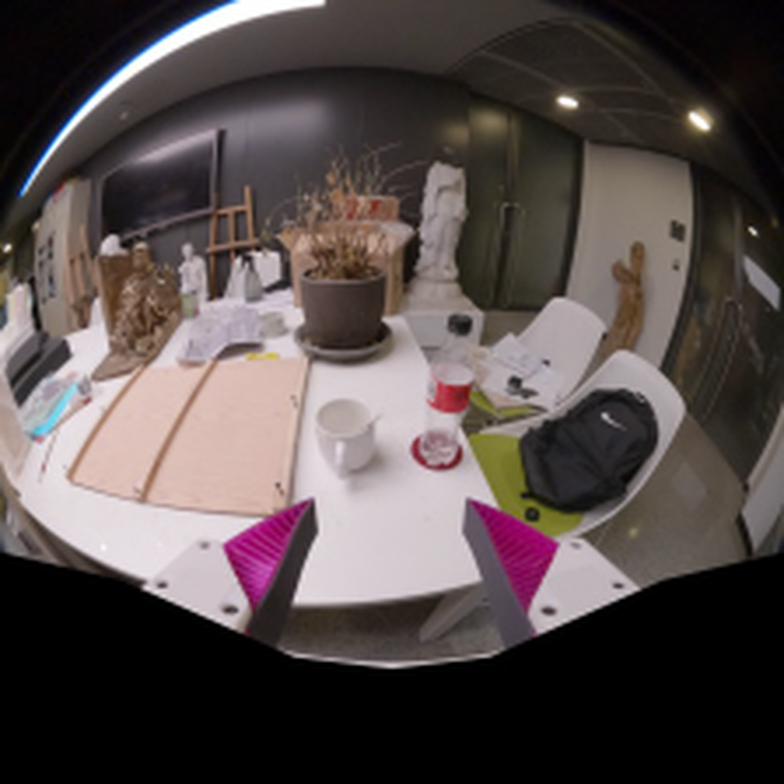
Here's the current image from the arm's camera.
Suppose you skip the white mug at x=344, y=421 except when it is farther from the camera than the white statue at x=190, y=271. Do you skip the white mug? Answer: yes
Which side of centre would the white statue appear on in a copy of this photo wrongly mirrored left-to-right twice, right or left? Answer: left
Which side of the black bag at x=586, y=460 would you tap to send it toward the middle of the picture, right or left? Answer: right
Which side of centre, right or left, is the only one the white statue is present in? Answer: left
